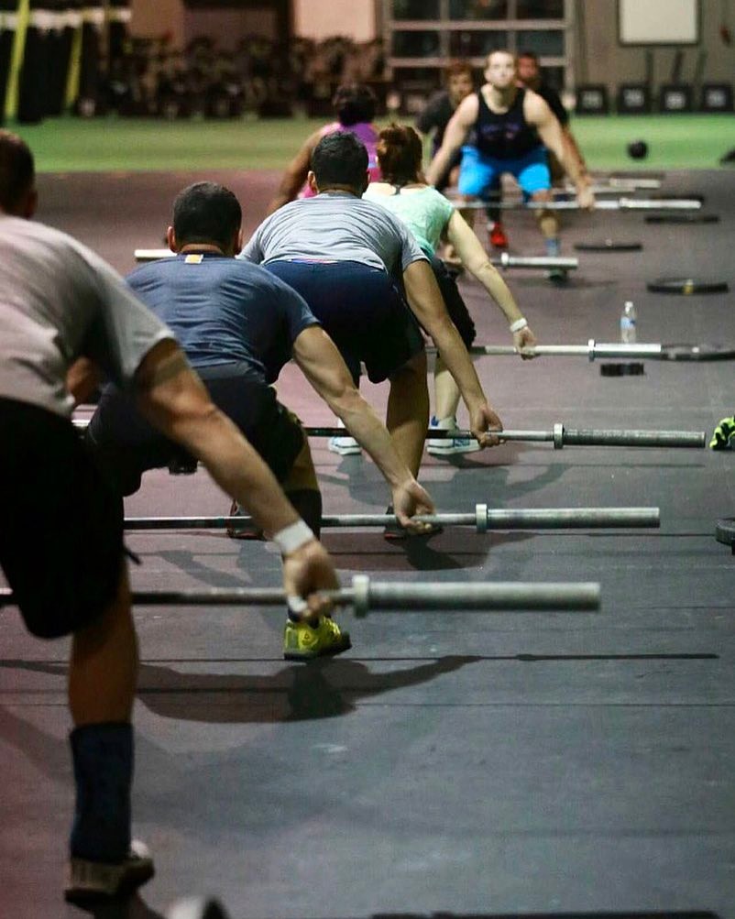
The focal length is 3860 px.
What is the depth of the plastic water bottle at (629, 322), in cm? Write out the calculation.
Edges: (628, 300), (628, 343)
Real size ≈ 21.1 cm
Size in the image = 343 − 300 = 43 px
Distance from the camera = focal length × real size ÷ size in the image = 3860 × 21.1 ÷ 43 = 1894.1 cm
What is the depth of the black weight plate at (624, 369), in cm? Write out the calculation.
Edges: (599, 369), (644, 369)
Real size ≈ 22.5 cm
Size in the image = 644 − 599 = 45 px
Distance from the camera = focal length × real size ÷ size in the image = 3860 × 22.5 ÷ 45 = 1930.0 cm
